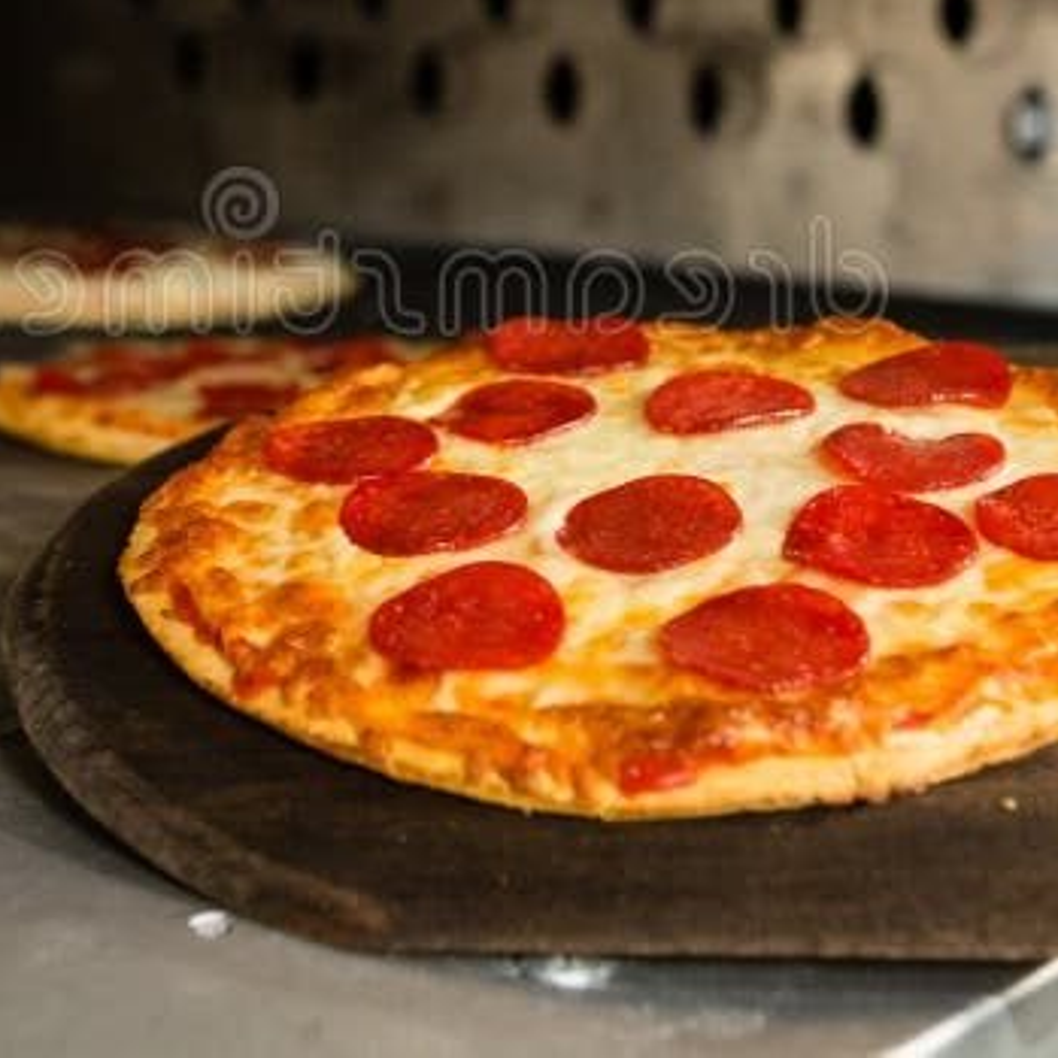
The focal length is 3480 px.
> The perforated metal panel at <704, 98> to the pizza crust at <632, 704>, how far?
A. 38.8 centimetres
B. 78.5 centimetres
B
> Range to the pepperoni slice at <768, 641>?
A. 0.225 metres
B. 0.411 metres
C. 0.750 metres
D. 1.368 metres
C
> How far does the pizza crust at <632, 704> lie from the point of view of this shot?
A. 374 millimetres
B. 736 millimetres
B
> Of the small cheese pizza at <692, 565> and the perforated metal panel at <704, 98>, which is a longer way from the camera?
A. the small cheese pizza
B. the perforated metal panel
B
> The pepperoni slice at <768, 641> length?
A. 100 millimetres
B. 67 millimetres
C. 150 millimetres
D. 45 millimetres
D
